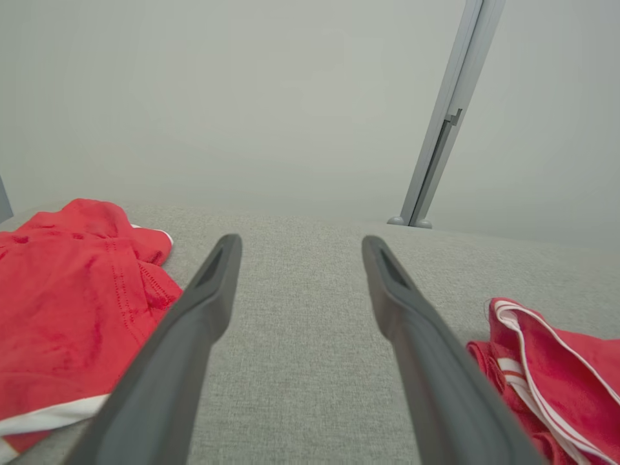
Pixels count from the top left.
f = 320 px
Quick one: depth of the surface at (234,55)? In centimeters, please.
59.2 centimeters
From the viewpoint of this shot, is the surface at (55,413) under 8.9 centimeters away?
No
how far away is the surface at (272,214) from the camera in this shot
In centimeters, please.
43.3 centimeters
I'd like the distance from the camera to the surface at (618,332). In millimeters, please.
298 millimeters
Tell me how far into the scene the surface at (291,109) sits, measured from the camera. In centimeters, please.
64.3 centimeters
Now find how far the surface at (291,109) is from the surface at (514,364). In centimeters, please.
57.5 centimeters
